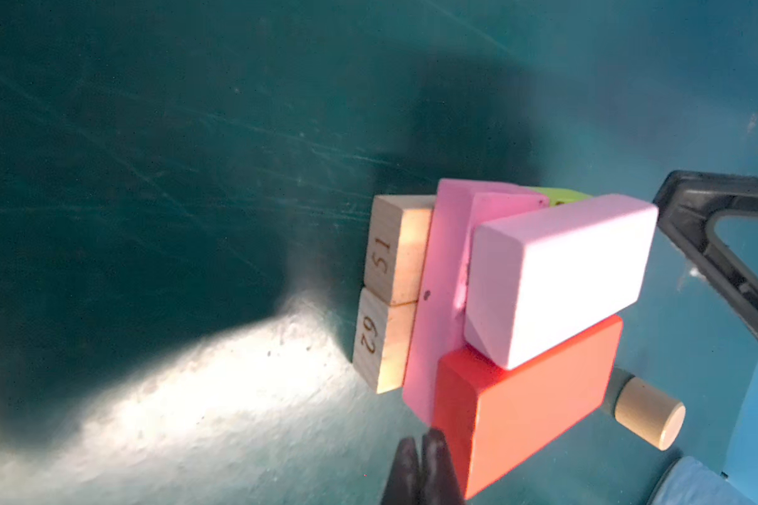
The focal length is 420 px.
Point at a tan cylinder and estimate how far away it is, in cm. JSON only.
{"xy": [650, 413], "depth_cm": 25.0}
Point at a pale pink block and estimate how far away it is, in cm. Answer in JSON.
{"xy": [558, 261], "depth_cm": 9.6}
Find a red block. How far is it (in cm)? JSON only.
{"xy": [504, 413], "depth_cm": 9.9}
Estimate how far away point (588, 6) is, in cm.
14.9
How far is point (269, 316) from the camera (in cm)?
10.6
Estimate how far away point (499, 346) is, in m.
0.096
